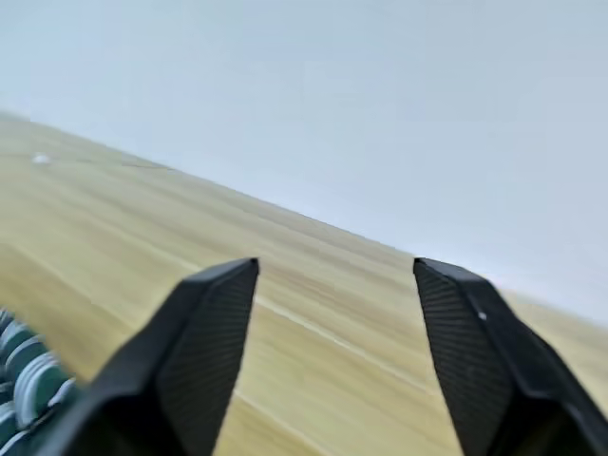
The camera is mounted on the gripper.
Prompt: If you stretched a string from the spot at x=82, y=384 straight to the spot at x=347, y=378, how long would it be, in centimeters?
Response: The spot at x=82, y=384 and the spot at x=347, y=378 sit about 21.1 centimeters from each other.

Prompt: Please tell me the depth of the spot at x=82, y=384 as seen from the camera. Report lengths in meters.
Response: The spot at x=82, y=384 appears at a camera distance of 0.202 meters.

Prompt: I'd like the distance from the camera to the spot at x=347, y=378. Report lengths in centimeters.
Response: Relative to the camera, the spot at x=347, y=378 sits at a depth of 27.5 centimeters.

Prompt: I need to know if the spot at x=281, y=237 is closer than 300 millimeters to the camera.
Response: No

